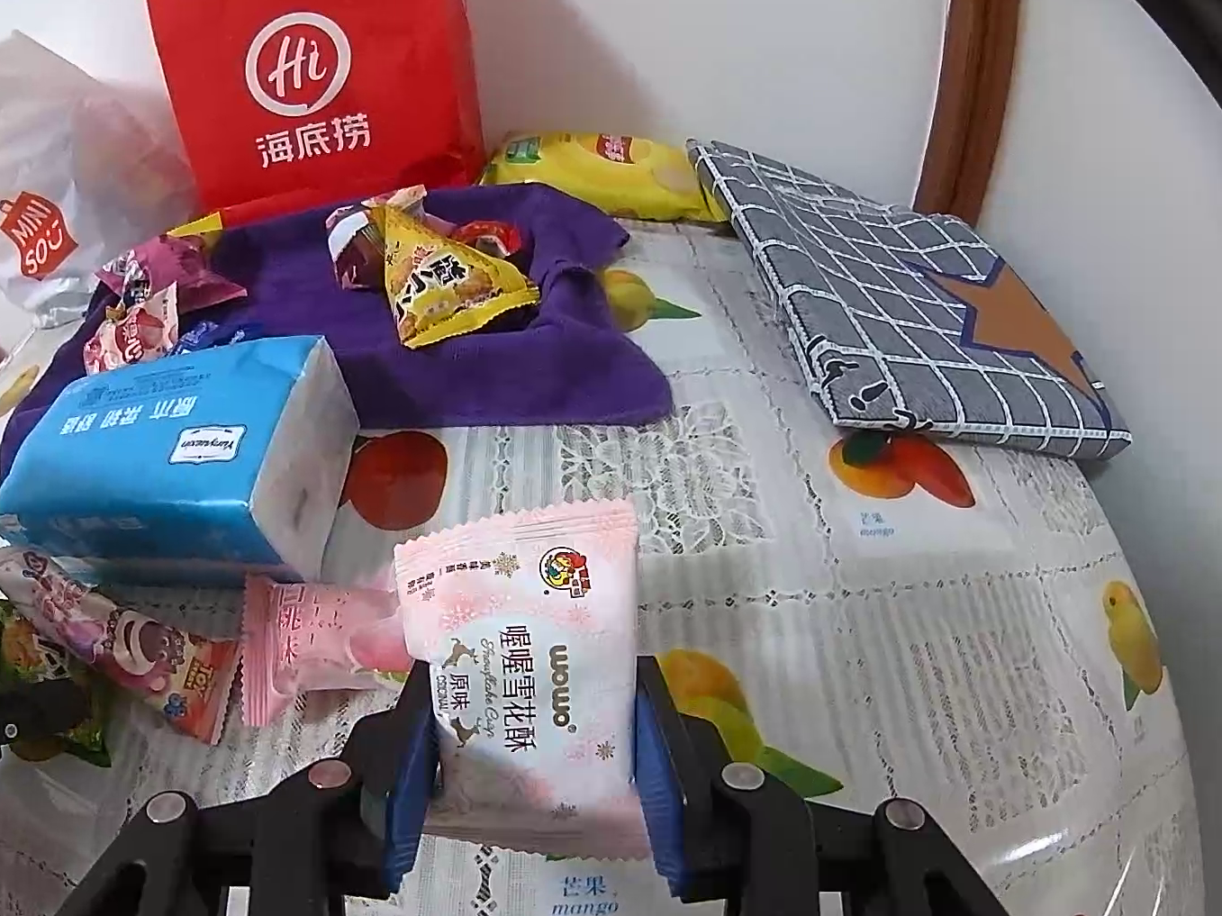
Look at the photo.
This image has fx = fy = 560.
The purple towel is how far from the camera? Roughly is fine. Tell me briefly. 22 centimetres.
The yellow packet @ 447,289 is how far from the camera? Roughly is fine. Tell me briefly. 22 centimetres.
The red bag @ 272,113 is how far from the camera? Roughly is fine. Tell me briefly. 28 centimetres.
